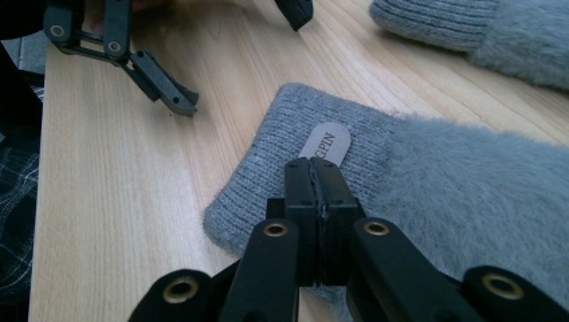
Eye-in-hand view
Find the depth of the surface at (156, 211).
A) 0.7 inches
B) 1.3 inches
C) 5.7 inches
D) 2.8 inches
C
what is distance between the surface at (338, 235) and the surface at (128, 114)
A) 6.2 inches
B) 10.1 inches
C) 16.4 inches
A
What's the straight distance from the surface at (326, 22) over to the surface at (430, 30)?
A) 1.1 inches
B) 2.7 inches
C) 4.3 inches
D) 1.7 inches
B
How far back from the lens is the surface at (128, 114)?
A) 7.0 inches
B) 13.0 inches
C) 3.8 inches
A
